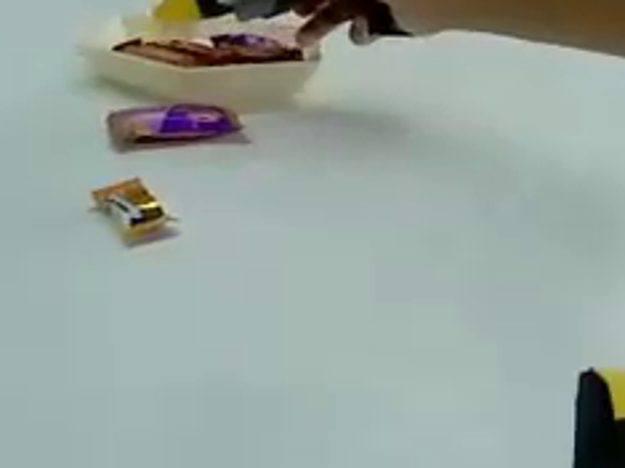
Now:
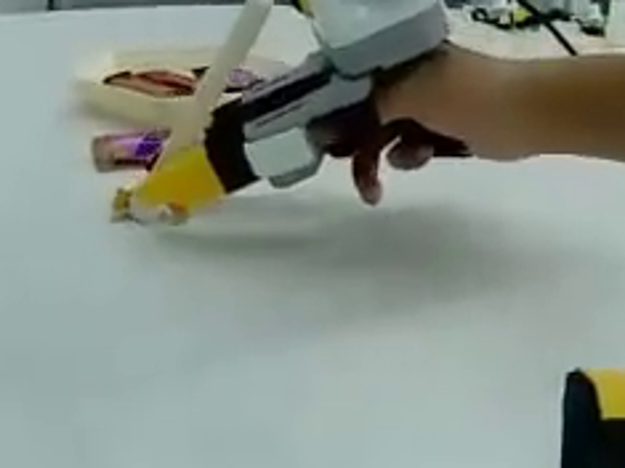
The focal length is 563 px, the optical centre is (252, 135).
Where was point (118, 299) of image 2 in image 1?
[158, 302]
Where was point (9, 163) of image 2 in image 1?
[15, 139]
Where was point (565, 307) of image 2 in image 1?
out of view
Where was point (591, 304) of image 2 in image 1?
out of view
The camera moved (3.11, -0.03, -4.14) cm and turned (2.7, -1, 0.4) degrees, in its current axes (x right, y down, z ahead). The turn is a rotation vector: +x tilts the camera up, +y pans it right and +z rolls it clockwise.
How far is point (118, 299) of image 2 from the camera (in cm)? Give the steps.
Same point in image 1: (158, 302)
Lens distortion: too large to triangulate
Depth by eye: about 25.9 cm
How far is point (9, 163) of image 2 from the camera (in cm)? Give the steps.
Same point in image 1: (15, 139)
Lens distortion: too large to triangulate
Depth by eye: about 39.8 cm
